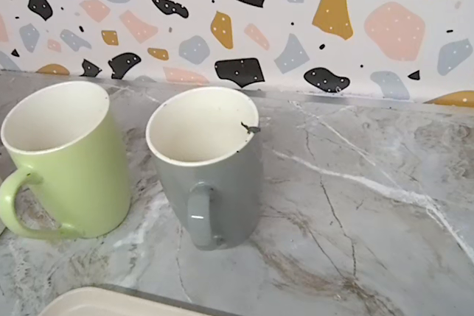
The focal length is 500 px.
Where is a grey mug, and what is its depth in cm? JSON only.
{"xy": [200, 132], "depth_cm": 38.6}
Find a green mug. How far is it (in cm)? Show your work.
Location: (68, 163)
Edges: (12, 160), (126, 160)
Size in the image = 126 - 12 = 114 px
Actual size: about 8.2 cm
Distance = focal length * actual size / size in the image = 500 * 8.2 / 114 = 36.0 cm
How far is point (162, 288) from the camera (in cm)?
38.0
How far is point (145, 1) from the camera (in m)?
0.548
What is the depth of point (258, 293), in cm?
36.7
